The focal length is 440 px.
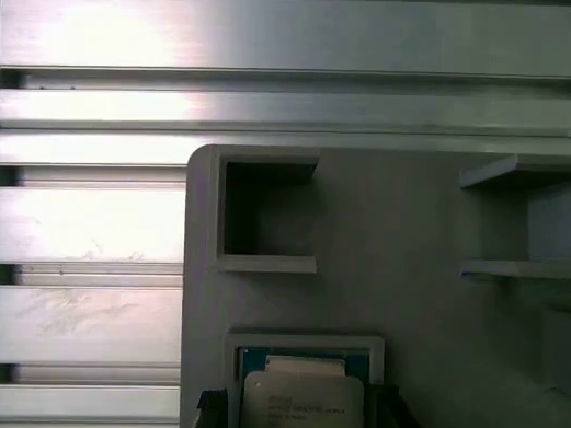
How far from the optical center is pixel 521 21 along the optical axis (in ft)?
0.613

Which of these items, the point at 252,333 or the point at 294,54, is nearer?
the point at 252,333

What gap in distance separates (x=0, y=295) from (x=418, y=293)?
0.167m

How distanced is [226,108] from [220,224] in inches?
2.72

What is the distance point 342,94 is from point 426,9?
51 millimetres

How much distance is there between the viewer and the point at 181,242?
174 millimetres

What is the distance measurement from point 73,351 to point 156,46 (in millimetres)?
129

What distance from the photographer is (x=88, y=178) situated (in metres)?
0.177

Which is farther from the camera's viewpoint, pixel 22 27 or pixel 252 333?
pixel 22 27

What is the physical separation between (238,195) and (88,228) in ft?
0.207

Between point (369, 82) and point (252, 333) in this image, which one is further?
point (369, 82)

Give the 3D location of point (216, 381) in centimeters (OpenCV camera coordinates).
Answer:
(-2.6, 6.4, 16.2)

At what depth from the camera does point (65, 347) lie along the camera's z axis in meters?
0.170

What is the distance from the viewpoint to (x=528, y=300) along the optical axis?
17.1cm

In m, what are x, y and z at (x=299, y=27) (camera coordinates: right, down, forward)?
(0.006, -0.077, 0.183)

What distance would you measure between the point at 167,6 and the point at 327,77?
0.237ft

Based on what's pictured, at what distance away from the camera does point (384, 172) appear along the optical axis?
0.173 metres

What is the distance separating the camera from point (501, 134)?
0.184 meters

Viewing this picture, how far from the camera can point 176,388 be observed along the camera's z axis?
0.170 m

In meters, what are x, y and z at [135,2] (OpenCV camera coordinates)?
(-0.062, -0.087, 0.181)

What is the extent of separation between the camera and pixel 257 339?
155mm
